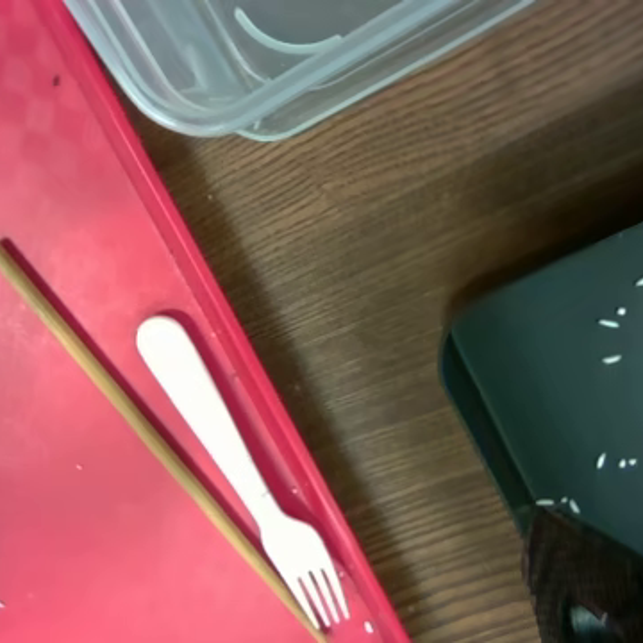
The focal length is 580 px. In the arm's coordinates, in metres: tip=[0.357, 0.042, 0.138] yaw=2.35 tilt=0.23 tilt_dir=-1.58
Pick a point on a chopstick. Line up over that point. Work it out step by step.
Chopstick: pixel (4, 259)
Where the gripper would land: (306, 310)
Offset right in the image ≈ -0.130 m
Offset up in the image ≈ 0.017 m
Image right, in the arm's axes = (cos(yaw), sin(yaw)) = (cos(2.35), sin(2.35)) = (-0.703, 0.711)
Image up, in the arm's axes = (-sin(yaw), cos(yaw)) = (-0.711, -0.703)
Move = offset right × image right + offset up × image up = -0.130 × (-0.703, 0.711) + 0.017 × (-0.711, -0.703) = (0.079, -0.104) m
Goal = tip + move = (0.357, 0.042) + (0.079, -0.104) = (0.436, -0.062) m
Distance to move = √(0.079² + (-0.104)²) = 0.131 m
Lined up to begin with (within 0.02 m)? 0.131 ≥ 0.02, so no
